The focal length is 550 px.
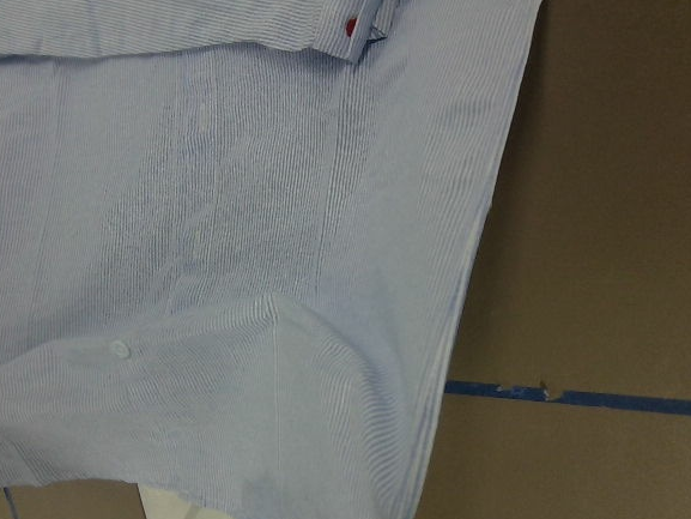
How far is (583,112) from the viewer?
31.3 centimetres

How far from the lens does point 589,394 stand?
0.35 meters

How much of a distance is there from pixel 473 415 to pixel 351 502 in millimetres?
211

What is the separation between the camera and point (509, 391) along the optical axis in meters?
0.37

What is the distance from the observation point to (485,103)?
299 millimetres

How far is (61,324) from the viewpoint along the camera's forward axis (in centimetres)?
47.1

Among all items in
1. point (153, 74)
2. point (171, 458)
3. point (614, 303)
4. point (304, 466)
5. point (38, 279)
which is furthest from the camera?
point (38, 279)

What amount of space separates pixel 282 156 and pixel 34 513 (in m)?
0.51

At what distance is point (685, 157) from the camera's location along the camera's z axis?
11.75 inches

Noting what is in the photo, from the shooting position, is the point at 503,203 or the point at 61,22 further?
the point at 61,22

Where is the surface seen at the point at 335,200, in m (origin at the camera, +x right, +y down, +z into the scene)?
(-0.007, -0.041, 0.386)

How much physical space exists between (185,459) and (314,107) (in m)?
0.25

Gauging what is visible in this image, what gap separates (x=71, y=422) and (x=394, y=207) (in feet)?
0.93

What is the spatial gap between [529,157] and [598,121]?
0.04 m

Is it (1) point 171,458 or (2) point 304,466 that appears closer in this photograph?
(2) point 304,466

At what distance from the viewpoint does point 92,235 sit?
479mm

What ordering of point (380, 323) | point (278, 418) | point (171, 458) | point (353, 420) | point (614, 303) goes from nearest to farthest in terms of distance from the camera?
1. point (353, 420)
2. point (380, 323)
3. point (278, 418)
4. point (614, 303)
5. point (171, 458)

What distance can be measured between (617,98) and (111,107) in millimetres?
375

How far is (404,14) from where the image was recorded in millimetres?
341

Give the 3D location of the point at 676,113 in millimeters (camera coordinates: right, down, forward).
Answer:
(177, -78, 295)

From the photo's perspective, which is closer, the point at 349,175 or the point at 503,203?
the point at 503,203

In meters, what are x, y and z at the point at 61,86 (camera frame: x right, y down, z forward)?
(-0.242, -0.147, 0.476)

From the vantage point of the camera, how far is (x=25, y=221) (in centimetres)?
52.2
